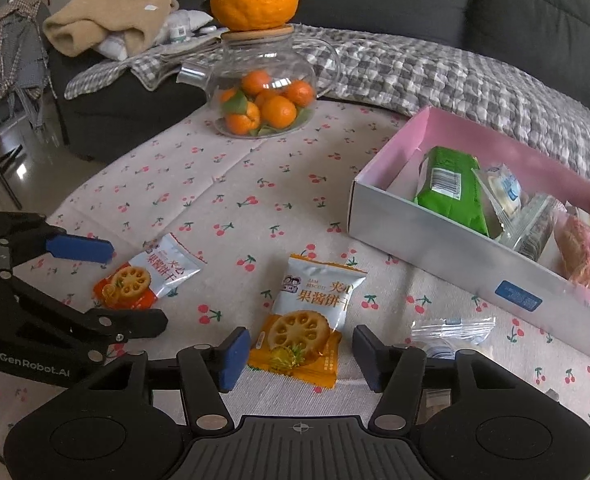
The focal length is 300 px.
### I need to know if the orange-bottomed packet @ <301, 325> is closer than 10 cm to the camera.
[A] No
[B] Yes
[A] No

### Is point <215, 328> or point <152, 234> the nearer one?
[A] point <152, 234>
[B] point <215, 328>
[B] point <215, 328>

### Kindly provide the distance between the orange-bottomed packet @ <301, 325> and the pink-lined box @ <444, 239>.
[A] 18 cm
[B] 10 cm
[B] 10 cm

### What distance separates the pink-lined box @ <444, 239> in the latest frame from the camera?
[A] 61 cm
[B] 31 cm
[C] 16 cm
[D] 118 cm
[C] 16 cm

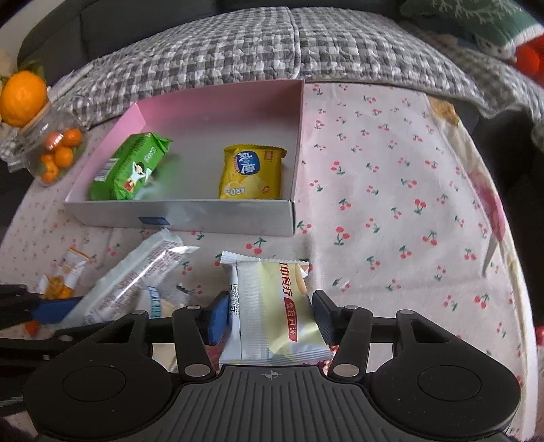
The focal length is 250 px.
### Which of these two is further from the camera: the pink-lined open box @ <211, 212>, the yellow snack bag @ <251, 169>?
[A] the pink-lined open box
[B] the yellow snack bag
[B] the yellow snack bag

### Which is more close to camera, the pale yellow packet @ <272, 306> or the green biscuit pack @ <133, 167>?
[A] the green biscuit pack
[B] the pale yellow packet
[B] the pale yellow packet

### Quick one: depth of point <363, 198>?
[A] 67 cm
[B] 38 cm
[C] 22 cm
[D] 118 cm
[C] 22 cm

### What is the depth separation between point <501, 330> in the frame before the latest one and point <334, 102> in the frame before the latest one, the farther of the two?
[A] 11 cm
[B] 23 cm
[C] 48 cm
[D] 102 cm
[B] 23 cm

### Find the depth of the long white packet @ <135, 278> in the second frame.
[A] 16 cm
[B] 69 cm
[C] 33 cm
[A] 16 cm

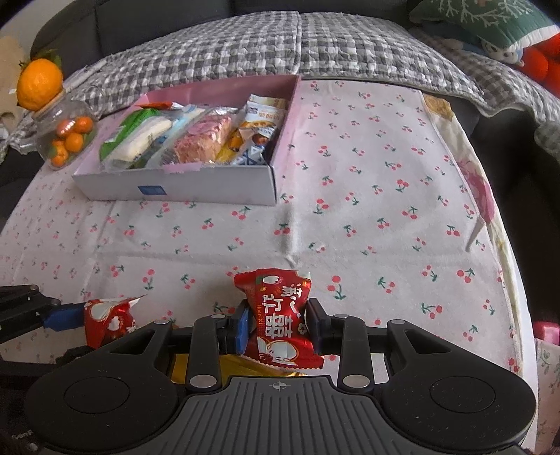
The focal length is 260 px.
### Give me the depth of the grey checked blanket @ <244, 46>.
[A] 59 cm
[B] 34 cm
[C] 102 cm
[B] 34 cm

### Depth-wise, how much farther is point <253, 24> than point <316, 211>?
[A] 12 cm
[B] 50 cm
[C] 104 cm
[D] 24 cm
[D] 24 cm

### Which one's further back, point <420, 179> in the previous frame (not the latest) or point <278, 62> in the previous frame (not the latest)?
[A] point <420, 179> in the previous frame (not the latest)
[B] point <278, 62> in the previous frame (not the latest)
[B] point <278, 62> in the previous frame (not the latest)

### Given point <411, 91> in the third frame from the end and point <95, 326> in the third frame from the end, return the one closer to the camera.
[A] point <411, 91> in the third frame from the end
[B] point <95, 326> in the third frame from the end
[B] point <95, 326> in the third frame from the end

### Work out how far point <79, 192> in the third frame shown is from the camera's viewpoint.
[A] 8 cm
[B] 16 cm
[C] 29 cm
[C] 29 cm

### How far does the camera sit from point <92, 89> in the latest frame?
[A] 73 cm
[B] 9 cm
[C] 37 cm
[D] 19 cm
[C] 37 cm

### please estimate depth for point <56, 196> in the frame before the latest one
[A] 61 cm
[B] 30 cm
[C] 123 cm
[B] 30 cm

